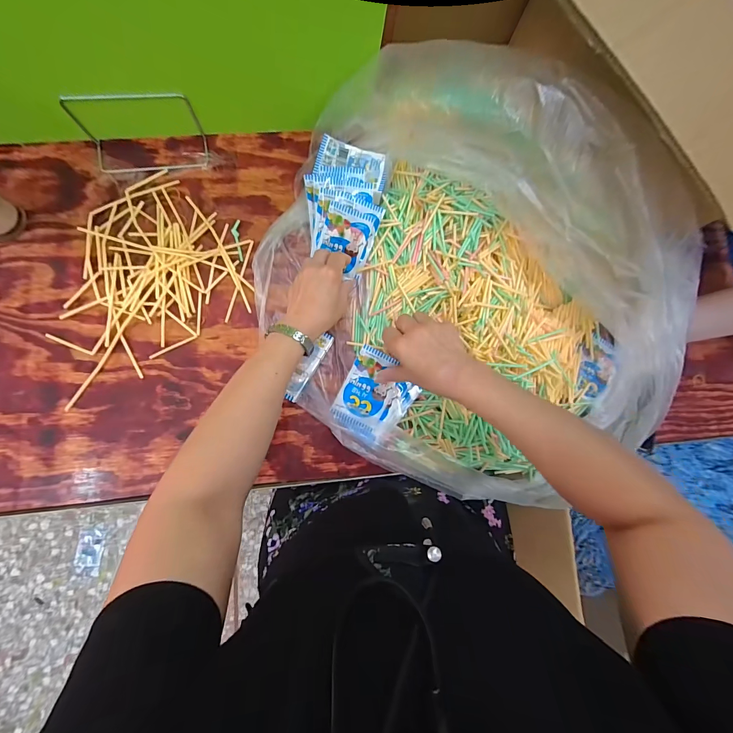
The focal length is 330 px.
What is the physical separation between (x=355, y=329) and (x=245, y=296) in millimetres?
164

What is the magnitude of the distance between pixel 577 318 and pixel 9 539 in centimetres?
150.1

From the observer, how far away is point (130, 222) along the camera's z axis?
46.3cm

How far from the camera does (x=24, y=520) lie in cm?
95.5

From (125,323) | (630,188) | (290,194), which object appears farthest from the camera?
(290,194)

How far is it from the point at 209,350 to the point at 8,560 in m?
1.07

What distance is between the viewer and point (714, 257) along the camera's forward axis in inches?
24.39

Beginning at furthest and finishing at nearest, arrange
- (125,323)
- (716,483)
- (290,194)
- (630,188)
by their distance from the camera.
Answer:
(716,483), (290,194), (125,323), (630,188)

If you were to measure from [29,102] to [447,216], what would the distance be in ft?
2.48

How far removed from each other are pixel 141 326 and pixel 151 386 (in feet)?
0.27

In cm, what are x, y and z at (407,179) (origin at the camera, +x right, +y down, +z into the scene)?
(6.3, -28.7, 49.8)

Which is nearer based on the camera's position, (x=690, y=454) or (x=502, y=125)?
(x=502, y=125)

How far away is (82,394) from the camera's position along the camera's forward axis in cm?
43.7

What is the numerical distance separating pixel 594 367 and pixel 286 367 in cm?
45.4

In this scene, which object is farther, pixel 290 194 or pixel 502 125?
pixel 290 194

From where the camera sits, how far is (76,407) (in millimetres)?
435

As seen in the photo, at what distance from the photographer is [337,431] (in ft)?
1.46

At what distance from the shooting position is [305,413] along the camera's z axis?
465 millimetres

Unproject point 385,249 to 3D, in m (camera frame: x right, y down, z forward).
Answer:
(0.029, -0.178, 0.496)

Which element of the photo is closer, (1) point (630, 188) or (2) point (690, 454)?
(1) point (630, 188)

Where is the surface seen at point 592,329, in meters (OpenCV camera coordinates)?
(0.348, -0.057, 0.500)

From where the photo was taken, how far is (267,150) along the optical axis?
1.664 feet

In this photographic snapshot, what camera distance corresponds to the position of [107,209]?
1.507 feet
